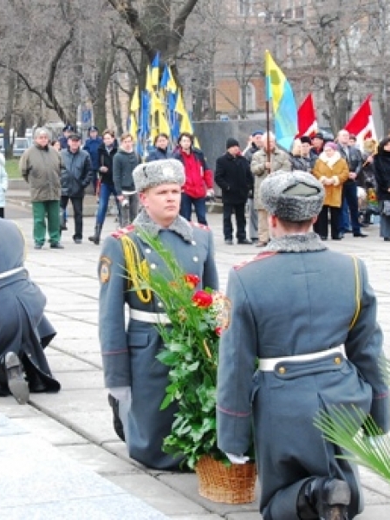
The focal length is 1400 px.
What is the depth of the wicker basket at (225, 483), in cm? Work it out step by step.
Edges: (196, 478), (256, 478)
True size ≈ 26.7 cm
Size in the image = 256 − 196 = 60 px
Depth = focal length × true size ÷ size in the image = 1400 × 26.7 ÷ 60 = 623.0 cm
